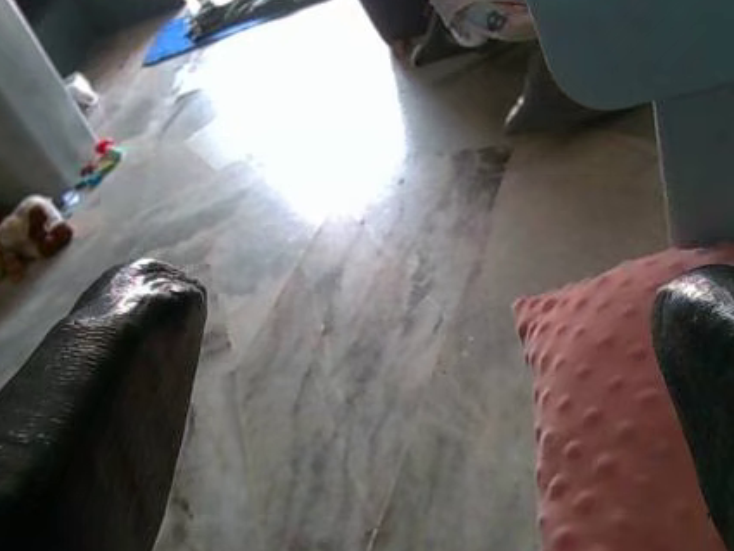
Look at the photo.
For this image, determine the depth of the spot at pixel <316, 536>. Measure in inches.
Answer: Roughly 33.1 in
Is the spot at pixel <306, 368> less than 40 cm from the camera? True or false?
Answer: False
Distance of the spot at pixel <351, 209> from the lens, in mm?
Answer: Roughly 1265 mm
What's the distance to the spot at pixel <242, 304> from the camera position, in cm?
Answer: Roughly 118.0 cm
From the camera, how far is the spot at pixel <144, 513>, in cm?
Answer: Roughly 8.0 cm
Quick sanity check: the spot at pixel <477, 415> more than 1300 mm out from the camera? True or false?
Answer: False
